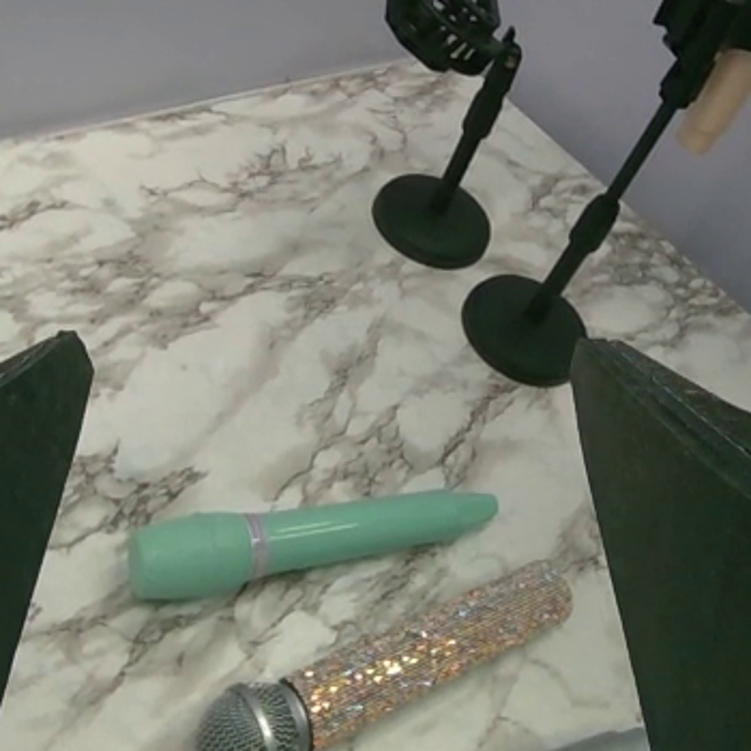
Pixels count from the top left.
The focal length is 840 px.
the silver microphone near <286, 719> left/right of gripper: Left
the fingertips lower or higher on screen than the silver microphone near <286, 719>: Higher
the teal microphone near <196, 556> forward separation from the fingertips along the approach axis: 8 centimetres
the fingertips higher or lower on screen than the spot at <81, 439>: Higher
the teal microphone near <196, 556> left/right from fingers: Left by 9 centimetres
